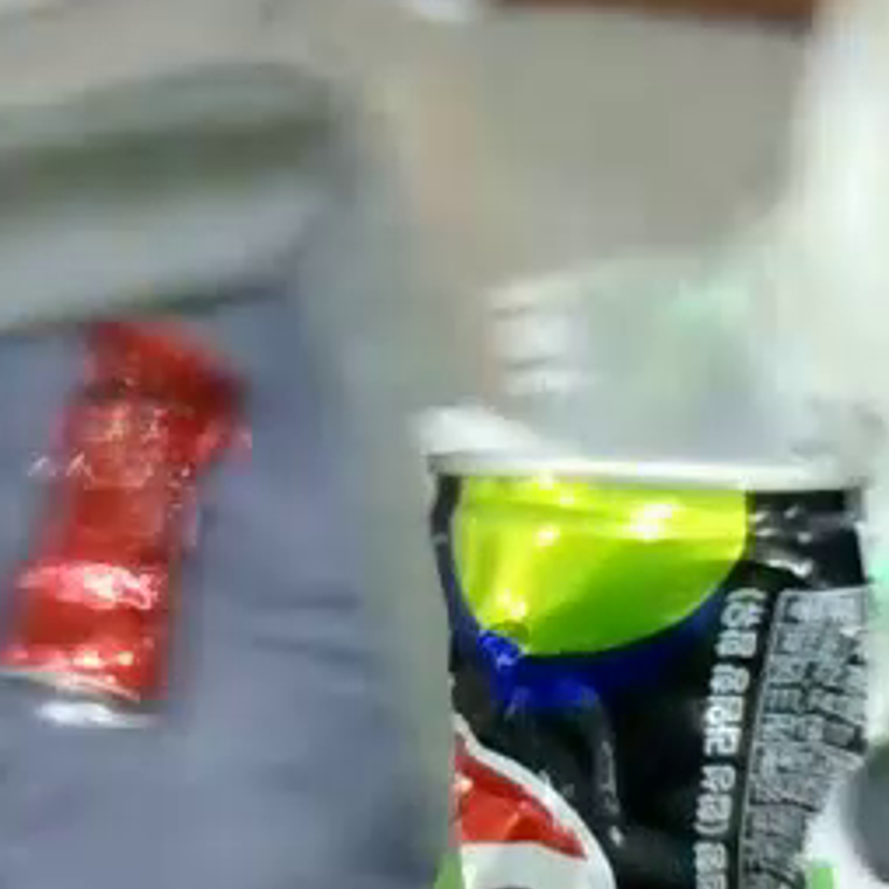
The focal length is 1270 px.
camera-to-dented red can at (x=113, y=512) distance (millimeters):
382
breadth of the dented red can at (x=113, y=512) (millimeters):
48
viewer distance to the black-and-silver can at (x=638, y=827) (millimeters):
124
